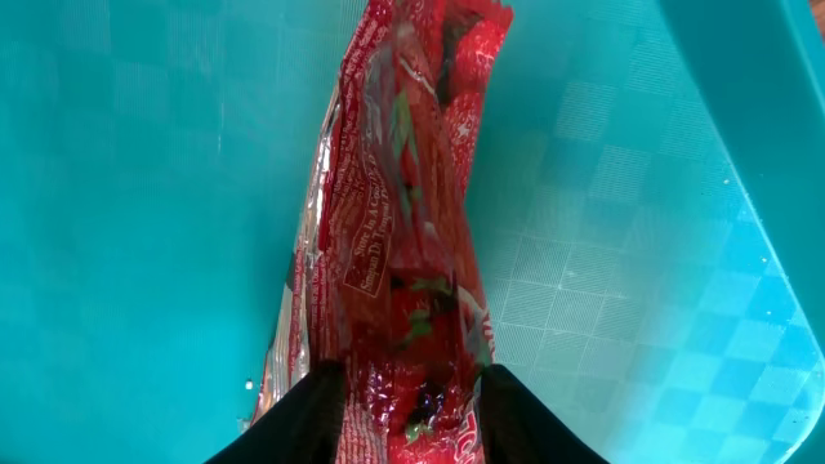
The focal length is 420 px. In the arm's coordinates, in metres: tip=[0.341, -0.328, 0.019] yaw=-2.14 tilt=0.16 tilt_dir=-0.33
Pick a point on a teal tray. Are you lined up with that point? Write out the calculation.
Teal tray: at (129, 193)
Spot straight below the gripper: (410, 381)
Offset right in the picture ~ -0.073 m
Offset up in the picture ~ 0.039 m
Picture right, in the arm's axes = (cos(yaw), sin(yaw)) = (cos(-2.14), sin(-2.14)) = (-0.539, -0.842)
Picture up, in the arm's axes = (-sin(yaw), cos(yaw)) = (0.842, -0.539)
Move = offset right * picture right + offset up * picture up = -0.073 * (-0.539, -0.842) + 0.039 * (0.842, -0.539) = (0.072, 0.040) m
New position = tip + move = (0.341, -0.328) + (0.072, 0.040) = (0.413, -0.288) m
Distance to move = sqrt(0.072**2 + 0.040**2) = 0.082 m
Lined up (within 0.02 m)? 0.082 >= 0.02, so no
